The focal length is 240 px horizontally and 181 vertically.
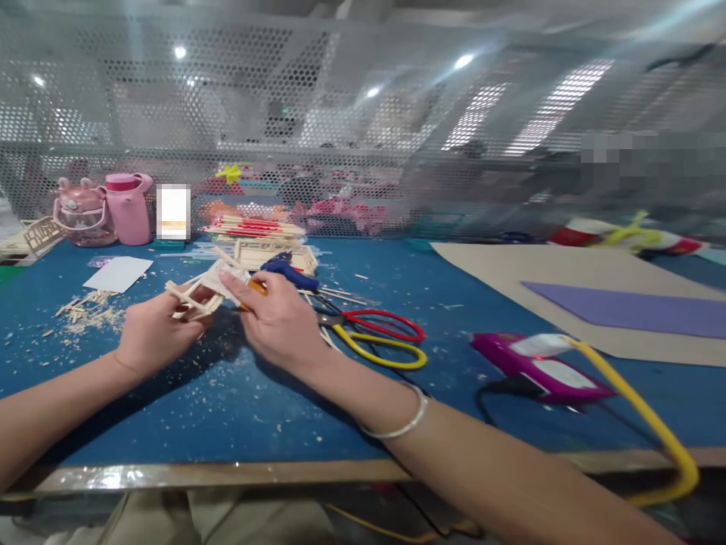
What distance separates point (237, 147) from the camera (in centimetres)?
46.5

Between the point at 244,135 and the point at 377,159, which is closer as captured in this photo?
the point at 244,135

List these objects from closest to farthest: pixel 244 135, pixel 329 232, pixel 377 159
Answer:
pixel 244 135, pixel 377 159, pixel 329 232

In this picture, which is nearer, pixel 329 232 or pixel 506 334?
pixel 506 334

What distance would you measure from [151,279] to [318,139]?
51.2 cm

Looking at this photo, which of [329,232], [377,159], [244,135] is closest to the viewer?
[244,135]

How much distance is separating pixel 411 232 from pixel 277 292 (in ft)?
2.22

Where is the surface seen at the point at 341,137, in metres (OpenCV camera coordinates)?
(-0.033, -0.370, 0.556)

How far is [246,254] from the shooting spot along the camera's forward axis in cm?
48.3

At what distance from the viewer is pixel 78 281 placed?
244mm

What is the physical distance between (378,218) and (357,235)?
122mm

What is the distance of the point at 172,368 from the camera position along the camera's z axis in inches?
8.62

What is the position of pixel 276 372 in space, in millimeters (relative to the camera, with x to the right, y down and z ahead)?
(-86, 156, 282)

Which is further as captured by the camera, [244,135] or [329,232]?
[329,232]

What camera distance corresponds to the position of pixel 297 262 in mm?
532

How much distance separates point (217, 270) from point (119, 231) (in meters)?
0.40

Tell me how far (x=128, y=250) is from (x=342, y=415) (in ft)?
1.74

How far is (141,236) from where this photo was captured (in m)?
0.40

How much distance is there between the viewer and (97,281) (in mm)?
265

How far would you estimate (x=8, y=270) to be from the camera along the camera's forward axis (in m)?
0.20

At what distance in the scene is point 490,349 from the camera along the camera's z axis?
1.503 feet

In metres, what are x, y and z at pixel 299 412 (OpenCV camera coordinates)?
(-0.054, 0.187, 0.255)

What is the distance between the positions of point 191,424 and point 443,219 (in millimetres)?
922
